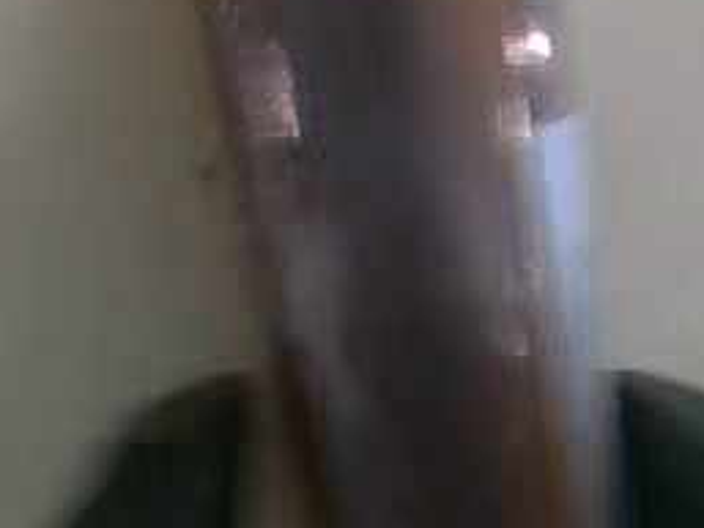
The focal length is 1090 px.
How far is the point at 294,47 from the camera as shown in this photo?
7.7 centimetres

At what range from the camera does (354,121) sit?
0.076 metres

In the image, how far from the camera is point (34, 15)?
0.296ft

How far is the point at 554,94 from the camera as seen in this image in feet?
0.285

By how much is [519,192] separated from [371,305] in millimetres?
14

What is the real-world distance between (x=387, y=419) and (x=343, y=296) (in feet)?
0.034

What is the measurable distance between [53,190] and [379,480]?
0.037 meters

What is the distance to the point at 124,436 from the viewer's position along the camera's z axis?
87 millimetres

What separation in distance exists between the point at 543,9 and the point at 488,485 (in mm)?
37

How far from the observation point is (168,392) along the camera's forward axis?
96 millimetres

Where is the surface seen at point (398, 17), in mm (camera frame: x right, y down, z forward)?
(3, -17, 75)

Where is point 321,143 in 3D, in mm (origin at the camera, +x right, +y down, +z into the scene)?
(-2, -9, 77)

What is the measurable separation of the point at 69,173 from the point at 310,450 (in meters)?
0.031

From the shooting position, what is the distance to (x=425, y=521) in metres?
0.084

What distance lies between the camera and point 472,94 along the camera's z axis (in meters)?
0.077

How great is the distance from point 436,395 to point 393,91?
0.074 ft

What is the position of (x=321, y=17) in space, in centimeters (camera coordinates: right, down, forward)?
(-0.2, -1.7, 7.5)

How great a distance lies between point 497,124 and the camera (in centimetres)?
7.9
